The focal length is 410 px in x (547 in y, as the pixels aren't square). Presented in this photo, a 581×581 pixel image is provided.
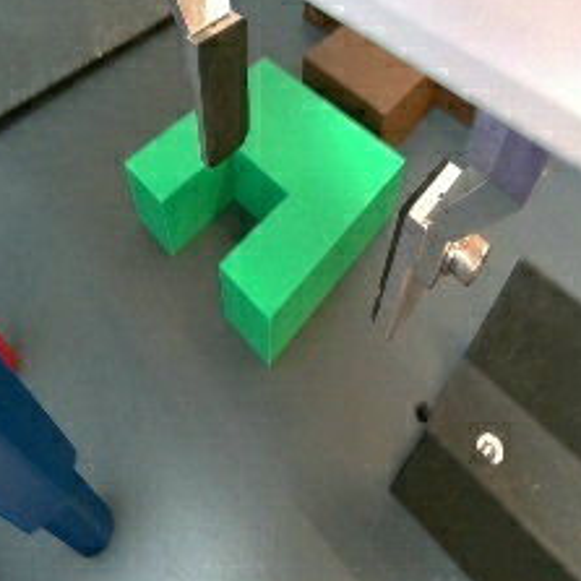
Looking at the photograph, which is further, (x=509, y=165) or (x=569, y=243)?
(x=569, y=243)

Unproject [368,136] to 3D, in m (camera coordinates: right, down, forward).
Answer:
(0.041, -0.060, 0.216)

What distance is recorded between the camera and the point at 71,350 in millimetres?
183

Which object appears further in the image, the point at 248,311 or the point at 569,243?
the point at 569,243

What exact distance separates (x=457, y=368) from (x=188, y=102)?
0.670 feet

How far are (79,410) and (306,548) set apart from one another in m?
0.105

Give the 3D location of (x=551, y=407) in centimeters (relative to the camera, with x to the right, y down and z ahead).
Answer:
(10.7, 3.6, 17.0)

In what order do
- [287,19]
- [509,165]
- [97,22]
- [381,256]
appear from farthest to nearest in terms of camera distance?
[287,19]
[97,22]
[381,256]
[509,165]

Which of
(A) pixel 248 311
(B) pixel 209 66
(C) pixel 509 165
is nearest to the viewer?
(C) pixel 509 165

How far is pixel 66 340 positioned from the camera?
0.186 m

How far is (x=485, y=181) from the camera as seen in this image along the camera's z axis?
0.318ft

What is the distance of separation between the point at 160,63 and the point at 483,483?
0.279m

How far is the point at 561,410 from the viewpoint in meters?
0.168

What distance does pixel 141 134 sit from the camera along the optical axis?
0.831 ft

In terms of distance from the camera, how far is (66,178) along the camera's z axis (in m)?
0.233

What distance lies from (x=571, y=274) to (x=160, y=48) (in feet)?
0.941

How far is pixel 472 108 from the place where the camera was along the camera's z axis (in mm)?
265

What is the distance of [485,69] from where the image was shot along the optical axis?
6.7cm

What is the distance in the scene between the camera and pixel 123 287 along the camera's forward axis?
0.659 ft

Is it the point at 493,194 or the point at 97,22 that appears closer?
the point at 493,194

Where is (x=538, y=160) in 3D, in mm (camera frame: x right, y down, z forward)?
(53, -21, 88)

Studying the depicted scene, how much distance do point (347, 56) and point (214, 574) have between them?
8.65 inches

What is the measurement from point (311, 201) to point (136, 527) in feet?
0.416
